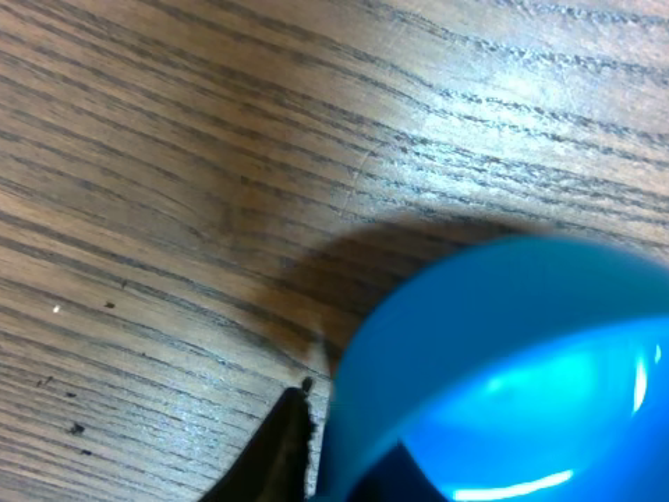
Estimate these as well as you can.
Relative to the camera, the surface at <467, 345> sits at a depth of 74 millimetres.
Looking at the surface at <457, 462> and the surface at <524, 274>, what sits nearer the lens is the surface at <524, 274>.
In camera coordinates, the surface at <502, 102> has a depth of 91 millimetres.
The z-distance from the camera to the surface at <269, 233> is 97 millimetres.
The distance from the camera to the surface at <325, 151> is 93 millimetres.
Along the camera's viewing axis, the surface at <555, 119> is 92 millimetres out.
